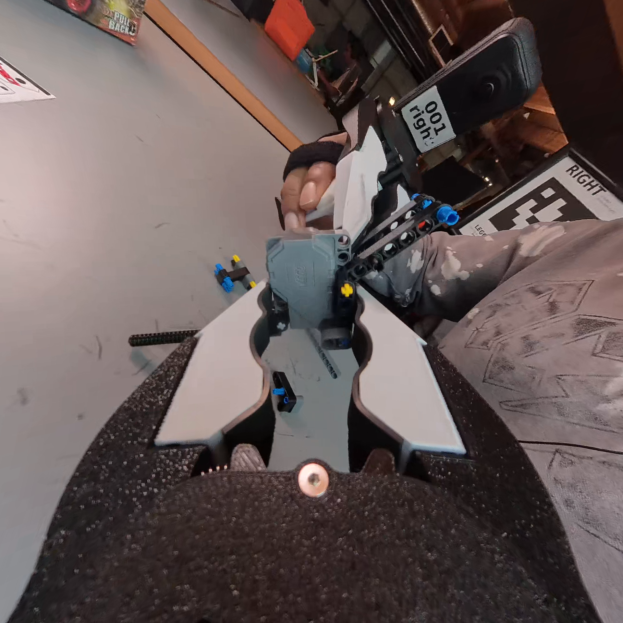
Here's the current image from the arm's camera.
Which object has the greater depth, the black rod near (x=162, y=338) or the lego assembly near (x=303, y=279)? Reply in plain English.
In terms of distance to the camera, between the black rod near (x=162, y=338) and the lego assembly near (x=303, y=279) the larger belongs to the black rod.
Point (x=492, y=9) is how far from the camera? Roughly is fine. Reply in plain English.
From where the picture was taken, point (x=492, y=9) is about 154 inches away.
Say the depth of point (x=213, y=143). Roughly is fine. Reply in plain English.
The photo places point (x=213, y=143) at a depth of 15 inches.
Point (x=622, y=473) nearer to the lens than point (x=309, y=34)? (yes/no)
Yes
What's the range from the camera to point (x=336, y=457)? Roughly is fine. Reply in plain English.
Along the camera's viewing axis, point (x=336, y=457) is 9 inches out.
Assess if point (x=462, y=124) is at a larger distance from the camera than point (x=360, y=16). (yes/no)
No
